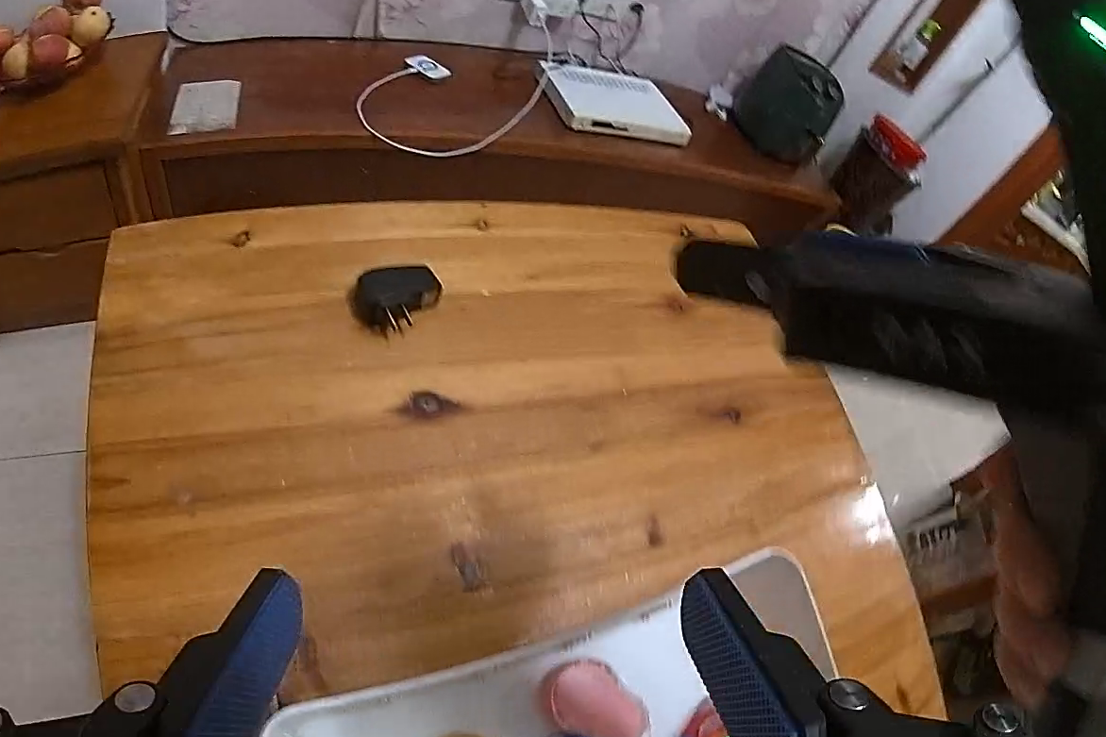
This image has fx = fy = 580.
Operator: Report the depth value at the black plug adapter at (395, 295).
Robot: 15.2 inches
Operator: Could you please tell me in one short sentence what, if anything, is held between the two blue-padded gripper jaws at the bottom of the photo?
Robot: The gripper isn't holding anything between its jaws.
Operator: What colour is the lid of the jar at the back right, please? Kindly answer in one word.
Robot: Red
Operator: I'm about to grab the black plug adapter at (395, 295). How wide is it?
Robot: 2.5 inches
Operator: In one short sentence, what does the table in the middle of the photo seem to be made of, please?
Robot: The table seems to be made of wood.
